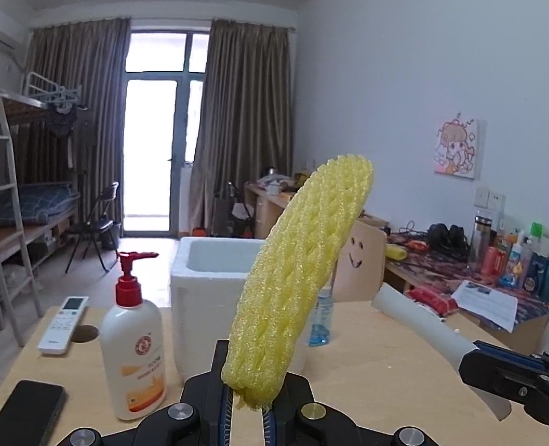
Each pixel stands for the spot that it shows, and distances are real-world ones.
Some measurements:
How far is point (218, 443) away from point (277, 12)? No need to be exact. Tell me briefly. 14 ft
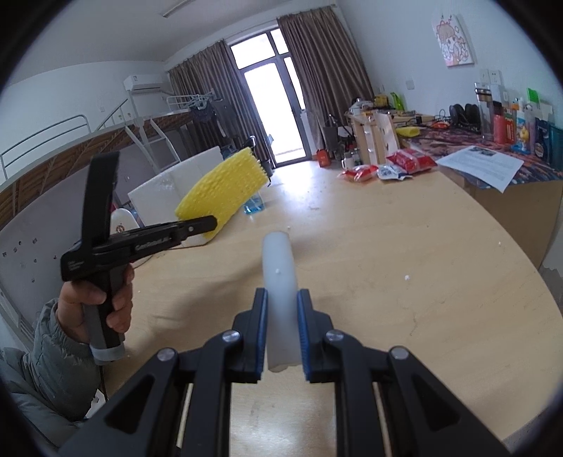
How far is point (375, 279) away from point (166, 307)? No need to be exact. Tell me briefly. 1 ft
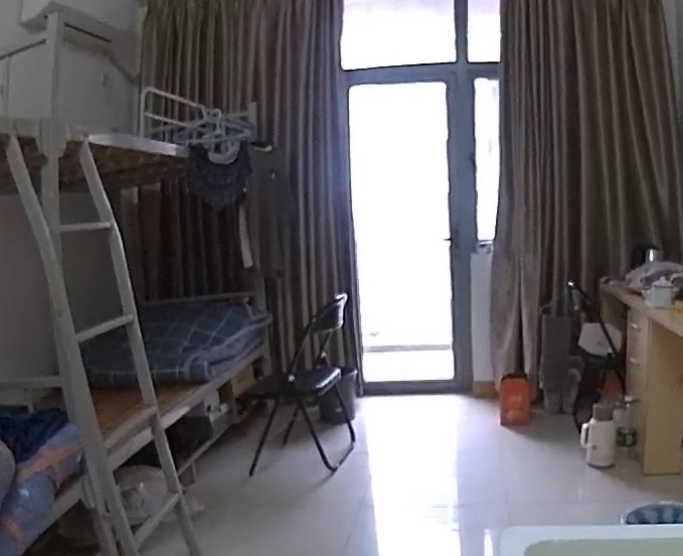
How far is point (652, 21) away from point (267, 509)? No need to be exact. Tell me briefly. 11 ft
